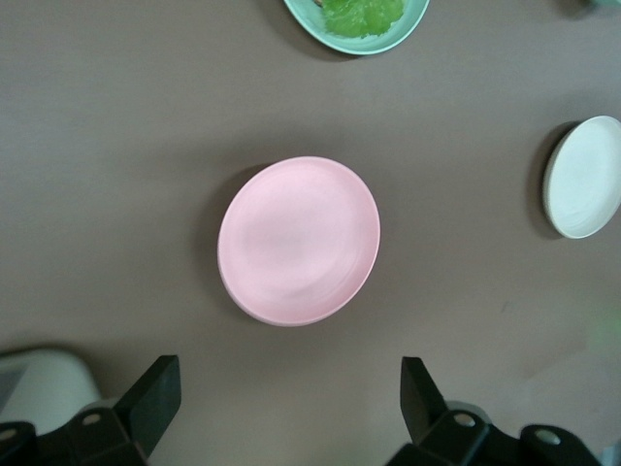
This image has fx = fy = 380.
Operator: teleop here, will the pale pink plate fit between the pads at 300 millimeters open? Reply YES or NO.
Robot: YES.
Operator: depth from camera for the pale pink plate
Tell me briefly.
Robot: 453 millimeters, roughly.
